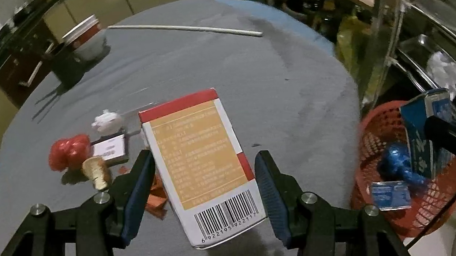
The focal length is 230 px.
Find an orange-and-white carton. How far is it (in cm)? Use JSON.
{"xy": [203, 161], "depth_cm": 11.3}
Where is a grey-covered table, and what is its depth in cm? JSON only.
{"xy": [240, 81], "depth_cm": 36.5}
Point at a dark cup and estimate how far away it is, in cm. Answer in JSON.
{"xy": [68, 66], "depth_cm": 50.9}
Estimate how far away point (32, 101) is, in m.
0.574
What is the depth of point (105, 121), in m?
0.342
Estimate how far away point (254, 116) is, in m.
0.309
